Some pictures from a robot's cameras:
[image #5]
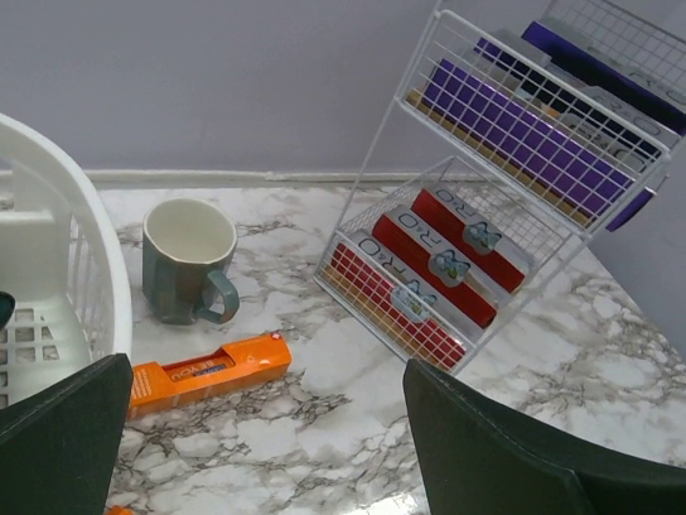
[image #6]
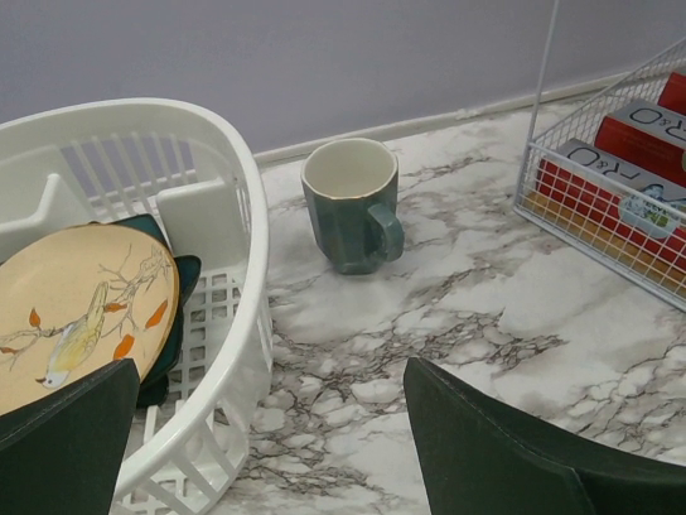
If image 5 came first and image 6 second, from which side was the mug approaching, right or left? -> Left.
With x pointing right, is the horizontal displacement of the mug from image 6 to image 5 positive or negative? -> Negative.
